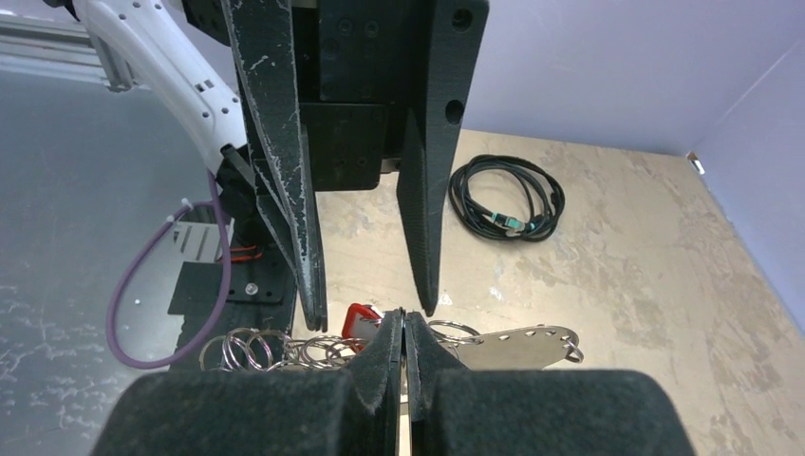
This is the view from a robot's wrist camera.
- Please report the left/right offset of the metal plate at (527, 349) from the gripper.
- The TCP must translate sideways to align with the metal plate at (527, 349), by 48 mm to the right.
